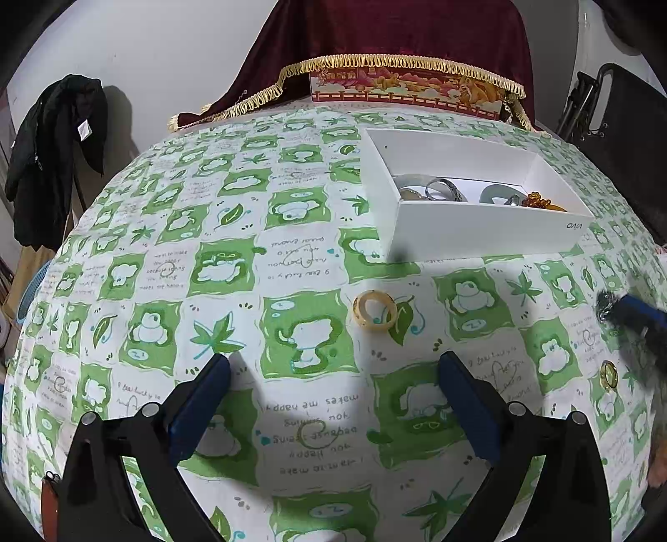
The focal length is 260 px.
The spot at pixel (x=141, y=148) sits 61.6 centimeters from the camera.
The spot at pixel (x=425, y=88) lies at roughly 36.2 centimeters from the camera.
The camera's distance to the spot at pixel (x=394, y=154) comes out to 18.2 centimeters.
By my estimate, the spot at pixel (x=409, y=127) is 27.8 centimeters from the camera.
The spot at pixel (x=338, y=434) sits 9.3 centimeters from the camera.
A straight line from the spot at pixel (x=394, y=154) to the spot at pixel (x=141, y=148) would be 92.5 centimeters long.
